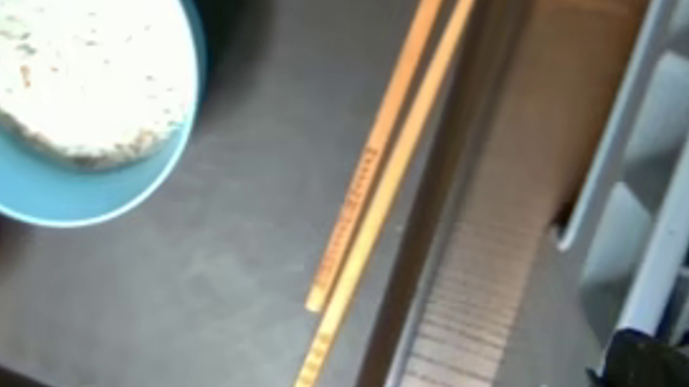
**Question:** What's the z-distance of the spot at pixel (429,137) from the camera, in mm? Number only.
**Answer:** 316

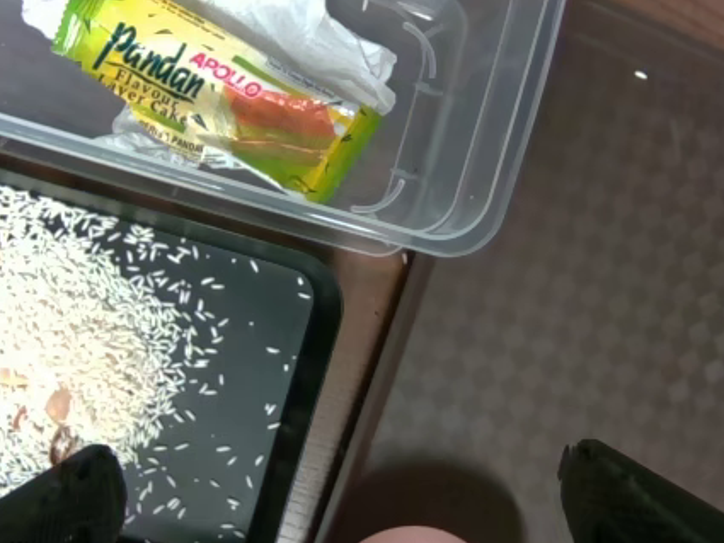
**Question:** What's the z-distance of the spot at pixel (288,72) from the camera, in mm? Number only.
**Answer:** 250

